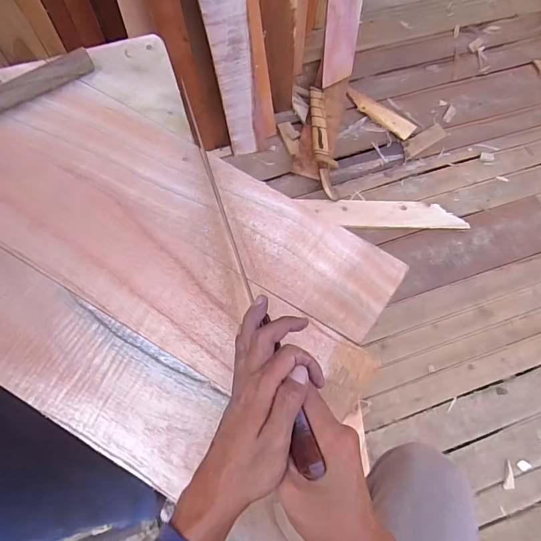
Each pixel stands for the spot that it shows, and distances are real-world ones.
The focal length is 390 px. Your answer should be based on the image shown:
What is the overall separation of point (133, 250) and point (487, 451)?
3.868ft

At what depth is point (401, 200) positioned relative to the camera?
140.7 cm

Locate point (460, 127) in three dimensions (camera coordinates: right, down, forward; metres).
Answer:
(0.726, -0.545, 1.509)

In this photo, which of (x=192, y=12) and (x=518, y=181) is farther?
(x=518, y=181)

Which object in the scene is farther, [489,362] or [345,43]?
[345,43]

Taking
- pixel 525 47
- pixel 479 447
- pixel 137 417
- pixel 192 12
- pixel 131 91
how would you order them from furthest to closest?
1. pixel 525 47
2. pixel 479 447
3. pixel 192 12
4. pixel 131 91
5. pixel 137 417

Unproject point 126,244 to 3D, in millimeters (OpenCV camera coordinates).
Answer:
(-171, -31, 470)

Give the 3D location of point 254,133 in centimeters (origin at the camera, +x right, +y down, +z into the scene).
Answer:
(-5.6, -46.9, 135.6)

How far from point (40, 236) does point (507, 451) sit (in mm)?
1301

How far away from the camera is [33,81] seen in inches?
20.38

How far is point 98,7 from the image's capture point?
1242mm

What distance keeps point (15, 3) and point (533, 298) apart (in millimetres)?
1835

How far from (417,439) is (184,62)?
127.0 centimetres

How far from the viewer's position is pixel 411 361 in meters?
1.225

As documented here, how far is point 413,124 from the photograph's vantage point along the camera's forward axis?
148.2 centimetres

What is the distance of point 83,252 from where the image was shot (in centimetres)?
46.4

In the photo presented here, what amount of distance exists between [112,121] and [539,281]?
1.405 metres

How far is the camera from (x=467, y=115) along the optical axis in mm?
1528

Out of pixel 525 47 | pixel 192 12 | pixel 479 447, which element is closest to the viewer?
pixel 192 12

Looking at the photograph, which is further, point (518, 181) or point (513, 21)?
point (513, 21)

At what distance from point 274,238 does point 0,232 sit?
0.324 meters

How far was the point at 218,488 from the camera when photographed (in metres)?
0.280

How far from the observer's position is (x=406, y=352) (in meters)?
1.231
